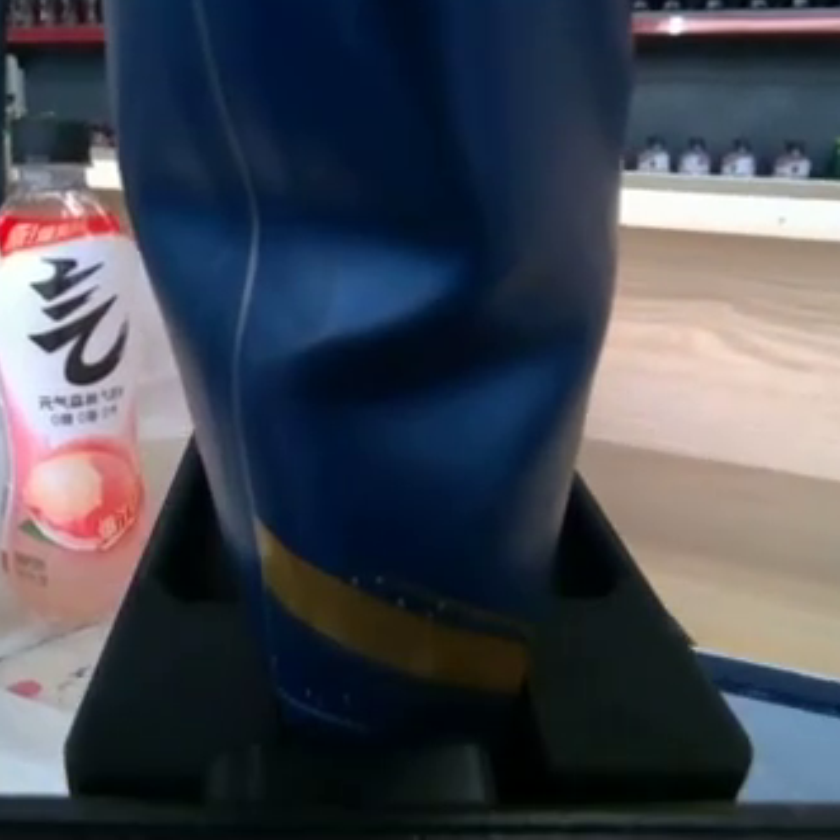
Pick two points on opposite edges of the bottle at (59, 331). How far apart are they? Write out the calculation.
Physical span ~ 21.8 cm
Opposite edges: (57, 123), (63, 630)
Span in pixels = sqrt((63 - 57)**2 + (630 - 123)**2) = 507 px
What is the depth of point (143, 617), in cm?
7.9
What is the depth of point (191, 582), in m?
0.09
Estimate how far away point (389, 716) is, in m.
0.07
